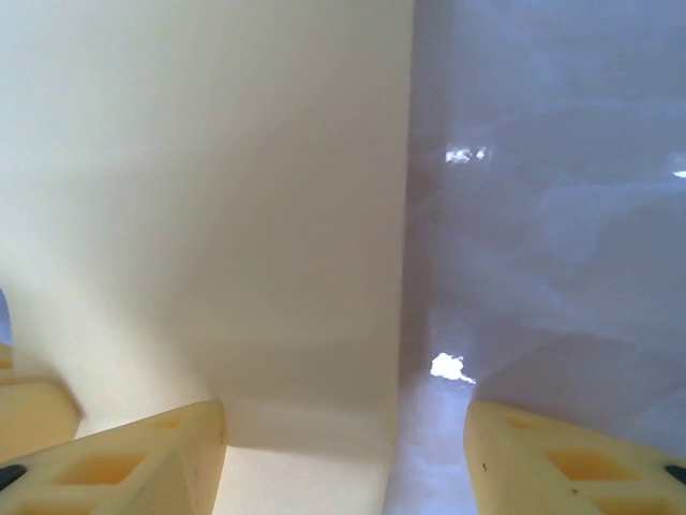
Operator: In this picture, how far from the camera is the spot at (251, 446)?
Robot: About 0.110 meters.
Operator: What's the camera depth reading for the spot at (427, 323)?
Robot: About 0.093 meters.
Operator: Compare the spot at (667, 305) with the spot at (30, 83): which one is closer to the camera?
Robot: The spot at (667, 305).
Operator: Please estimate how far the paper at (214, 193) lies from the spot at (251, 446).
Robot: About 0.066 meters.
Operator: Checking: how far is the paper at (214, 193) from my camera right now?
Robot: About 0.094 meters.
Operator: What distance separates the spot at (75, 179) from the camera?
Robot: About 0.099 meters.
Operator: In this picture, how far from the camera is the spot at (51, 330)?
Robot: About 0.108 meters.
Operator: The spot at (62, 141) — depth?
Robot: About 0.098 meters.
